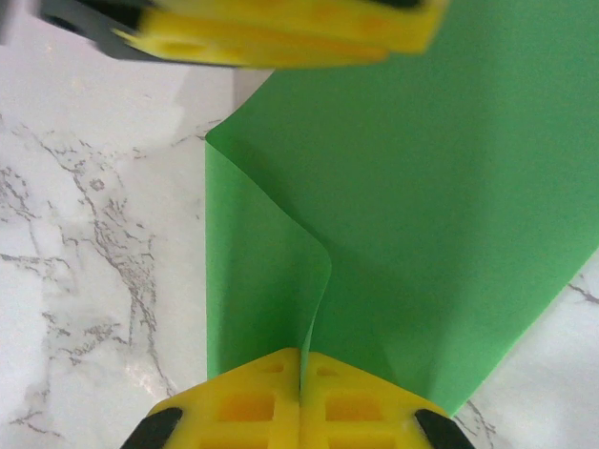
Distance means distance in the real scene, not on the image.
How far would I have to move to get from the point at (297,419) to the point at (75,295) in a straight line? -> about 9.0 centimeters
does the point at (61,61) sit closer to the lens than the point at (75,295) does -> no
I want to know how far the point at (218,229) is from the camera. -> about 10.6 centimeters
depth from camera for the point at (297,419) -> about 6.0 centimeters
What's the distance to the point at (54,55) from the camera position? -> about 14.1 centimeters
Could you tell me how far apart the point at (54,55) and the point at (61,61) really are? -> about 0.5 centimeters
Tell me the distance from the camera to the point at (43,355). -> about 11.4 centimeters
